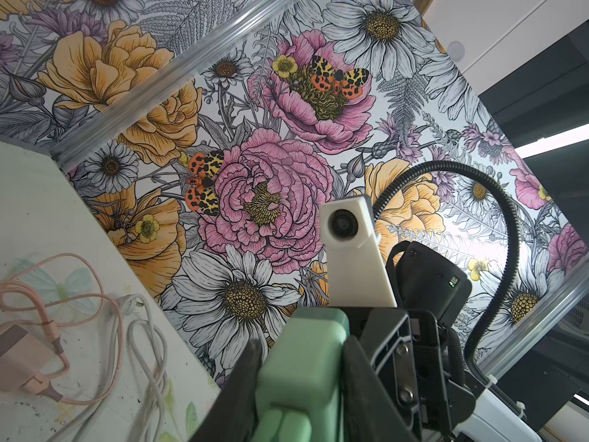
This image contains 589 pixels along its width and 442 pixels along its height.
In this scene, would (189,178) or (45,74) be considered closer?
(45,74)

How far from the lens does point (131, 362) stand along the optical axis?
400mm

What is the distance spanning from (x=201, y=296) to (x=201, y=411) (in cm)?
22.6

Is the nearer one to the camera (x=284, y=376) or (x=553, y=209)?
(x=284, y=376)

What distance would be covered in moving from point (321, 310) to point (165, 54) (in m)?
0.69

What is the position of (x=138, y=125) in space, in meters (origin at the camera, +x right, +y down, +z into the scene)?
(-0.388, -0.224, 0.629)

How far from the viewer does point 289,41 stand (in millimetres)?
636

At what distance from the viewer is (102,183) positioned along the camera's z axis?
0.62 metres

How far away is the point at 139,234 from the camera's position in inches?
24.49

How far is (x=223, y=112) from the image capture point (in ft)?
2.08

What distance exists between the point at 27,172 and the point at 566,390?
141.7cm

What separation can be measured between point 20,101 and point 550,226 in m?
1.25

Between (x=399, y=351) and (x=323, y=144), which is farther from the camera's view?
(x=323, y=144)

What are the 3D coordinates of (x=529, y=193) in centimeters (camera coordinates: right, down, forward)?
(65.6, -7.1, 66.3)

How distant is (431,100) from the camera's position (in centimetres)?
66.0

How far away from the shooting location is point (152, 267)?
619 mm

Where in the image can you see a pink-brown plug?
[7,357]

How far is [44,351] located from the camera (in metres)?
0.27
